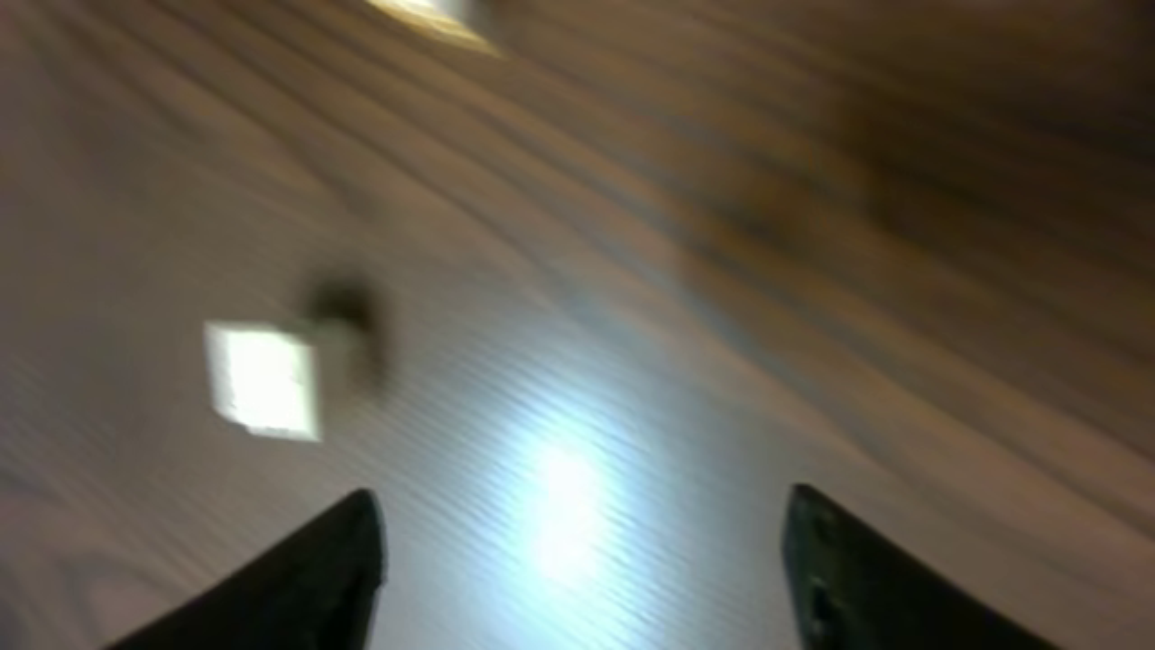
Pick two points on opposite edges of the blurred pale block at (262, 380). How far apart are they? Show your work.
Real size: about 3.5 cm
Opposite edges: (262, 325), (262, 436)
Apparent size = 436 - 325 = 111 px
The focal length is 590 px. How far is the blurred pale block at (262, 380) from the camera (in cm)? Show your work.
Distance = focal length * real size / apparent size = 590 * 3.5 / 111 = 18.6 cm
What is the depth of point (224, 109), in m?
0.210
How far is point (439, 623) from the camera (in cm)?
20.8
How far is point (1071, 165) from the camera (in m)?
0.134
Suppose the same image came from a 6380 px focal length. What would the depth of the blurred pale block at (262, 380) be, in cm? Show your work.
Distance = focal length * real size / apparent size = 6380 * 3.5 / 111 = 201.2 cm
